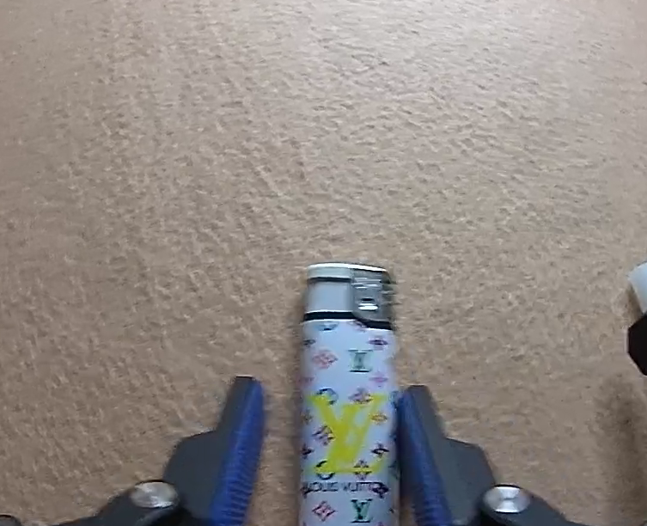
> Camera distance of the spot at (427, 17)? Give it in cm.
19.3 cm.
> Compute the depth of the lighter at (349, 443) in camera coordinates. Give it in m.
0.115 m.
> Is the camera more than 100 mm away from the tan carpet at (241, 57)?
Yep.
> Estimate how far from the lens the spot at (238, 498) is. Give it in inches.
3.5 in.
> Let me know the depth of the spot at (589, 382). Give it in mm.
137 mm.
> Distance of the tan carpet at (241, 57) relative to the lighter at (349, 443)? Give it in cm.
13.2 cm.
